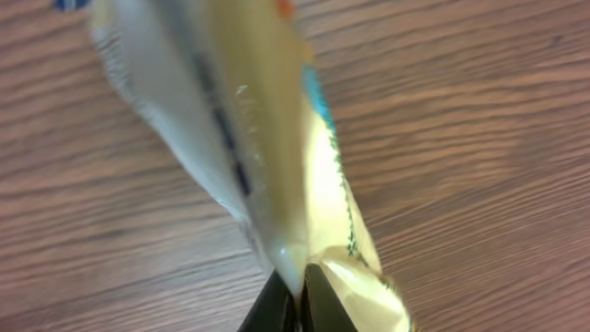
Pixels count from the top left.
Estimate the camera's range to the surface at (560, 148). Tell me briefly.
The surface at (560, 148) lies at roughly 23.9 centimetres from the camera.

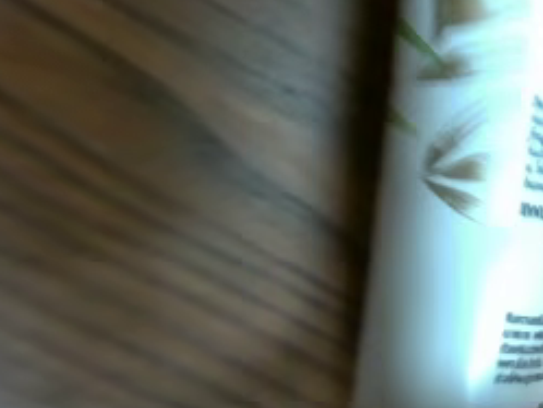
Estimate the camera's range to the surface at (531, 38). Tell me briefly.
The surface at (531, 38) lies at roughly 10.0 centimetres from the camera.

